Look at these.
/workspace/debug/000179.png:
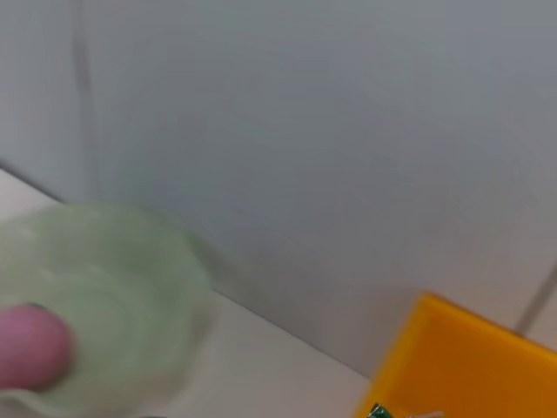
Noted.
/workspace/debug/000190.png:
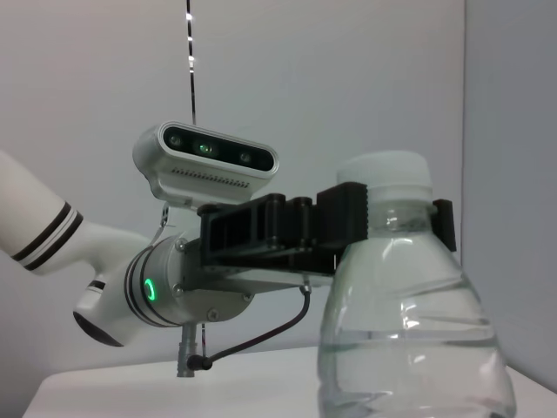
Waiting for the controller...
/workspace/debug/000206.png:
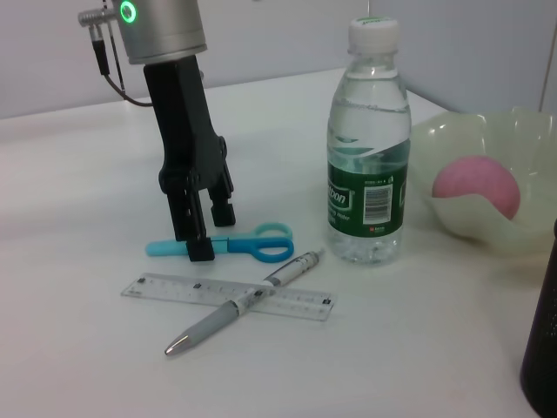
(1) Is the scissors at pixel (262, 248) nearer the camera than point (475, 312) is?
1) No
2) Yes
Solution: 1
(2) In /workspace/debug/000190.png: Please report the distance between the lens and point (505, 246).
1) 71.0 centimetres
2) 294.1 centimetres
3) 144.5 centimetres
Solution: 1
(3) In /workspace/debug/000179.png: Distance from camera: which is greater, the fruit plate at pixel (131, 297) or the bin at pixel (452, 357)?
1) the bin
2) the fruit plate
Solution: 2
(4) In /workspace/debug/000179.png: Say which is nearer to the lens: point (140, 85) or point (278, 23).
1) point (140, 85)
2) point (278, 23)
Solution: 2
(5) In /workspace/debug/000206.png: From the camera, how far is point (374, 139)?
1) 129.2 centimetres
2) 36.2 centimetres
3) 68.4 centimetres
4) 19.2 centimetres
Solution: 2
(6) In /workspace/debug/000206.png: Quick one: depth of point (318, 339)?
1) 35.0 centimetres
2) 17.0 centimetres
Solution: 1
